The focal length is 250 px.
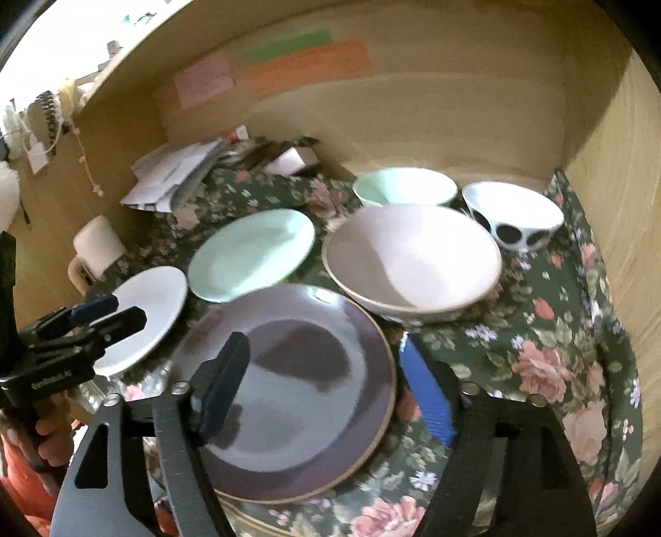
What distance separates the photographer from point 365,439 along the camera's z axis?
0.13 metres

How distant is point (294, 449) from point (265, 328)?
116 mm

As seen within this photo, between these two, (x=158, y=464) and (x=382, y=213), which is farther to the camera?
(x=382, y=213)

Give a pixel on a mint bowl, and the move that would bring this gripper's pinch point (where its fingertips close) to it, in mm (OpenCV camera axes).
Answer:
[405, 188], offset (128, -172, 246)

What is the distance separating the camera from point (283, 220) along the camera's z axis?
0.38 m

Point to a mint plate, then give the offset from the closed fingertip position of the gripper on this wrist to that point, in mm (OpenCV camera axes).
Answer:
(252, 254), offset (-99, -63, 215)

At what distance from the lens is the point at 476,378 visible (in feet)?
0.50

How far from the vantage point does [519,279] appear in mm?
217

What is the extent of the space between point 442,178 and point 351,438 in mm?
352

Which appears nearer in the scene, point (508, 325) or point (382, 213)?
point (508, 325)

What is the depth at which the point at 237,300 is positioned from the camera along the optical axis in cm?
24.0

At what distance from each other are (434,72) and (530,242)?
0.26 metres

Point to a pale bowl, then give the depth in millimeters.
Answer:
(413, 260), 260 millimeters

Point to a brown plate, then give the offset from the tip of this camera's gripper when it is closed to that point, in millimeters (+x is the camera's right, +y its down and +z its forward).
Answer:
[298,393], offset (-21, 54, 49)

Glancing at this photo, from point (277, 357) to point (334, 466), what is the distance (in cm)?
10.7

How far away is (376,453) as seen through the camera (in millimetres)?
135

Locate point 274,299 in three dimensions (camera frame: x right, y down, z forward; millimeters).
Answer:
(-47, 24, 239)

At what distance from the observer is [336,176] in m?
0.43

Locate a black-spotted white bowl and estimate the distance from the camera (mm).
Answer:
[514, 217], 285 mm

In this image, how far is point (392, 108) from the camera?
0.32 m

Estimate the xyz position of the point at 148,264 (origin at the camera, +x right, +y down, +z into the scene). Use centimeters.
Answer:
(-32.0, -1.8, 38.9)

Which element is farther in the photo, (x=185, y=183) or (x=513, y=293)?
(x=185, y=183)

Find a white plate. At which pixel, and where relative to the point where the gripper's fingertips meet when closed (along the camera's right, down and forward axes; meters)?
[160, 297], offset (-0.231, -0.003, 0.178)
